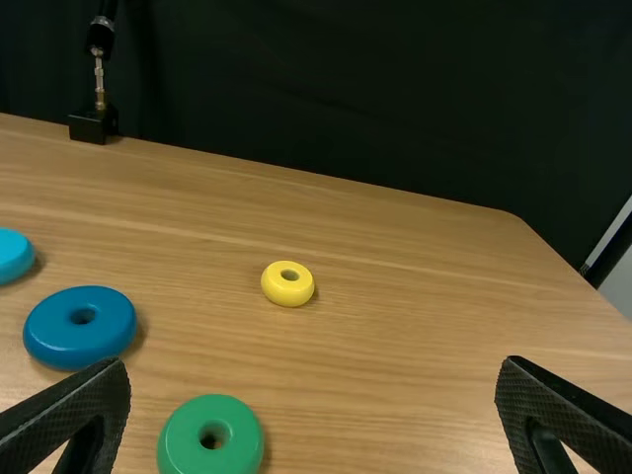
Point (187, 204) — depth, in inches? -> Close to 17.7in.
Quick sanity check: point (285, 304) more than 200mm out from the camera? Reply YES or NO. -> YES.
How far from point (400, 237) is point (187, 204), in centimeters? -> They're about 27.2cm apart.
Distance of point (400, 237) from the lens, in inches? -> Somewhere near 19.9in.
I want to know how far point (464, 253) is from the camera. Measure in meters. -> 0.511m from the camera.
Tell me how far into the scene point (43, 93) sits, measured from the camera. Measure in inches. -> Depth: 23.5in.
